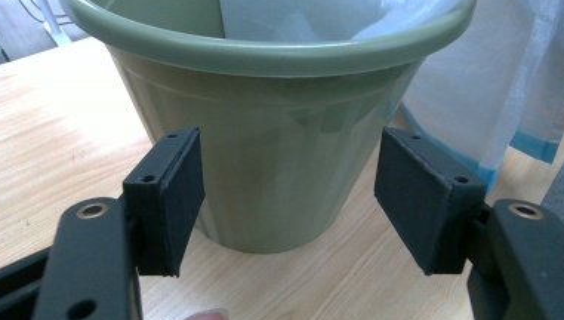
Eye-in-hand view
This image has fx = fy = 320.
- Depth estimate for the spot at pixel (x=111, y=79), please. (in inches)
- ~16.7 inches
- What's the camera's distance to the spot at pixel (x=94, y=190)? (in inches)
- ~11.9 inches
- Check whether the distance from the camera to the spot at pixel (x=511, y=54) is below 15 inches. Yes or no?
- Yes
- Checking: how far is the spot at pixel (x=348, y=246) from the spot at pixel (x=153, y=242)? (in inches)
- ~9.0 inches
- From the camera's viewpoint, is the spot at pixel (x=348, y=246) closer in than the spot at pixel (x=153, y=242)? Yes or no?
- No
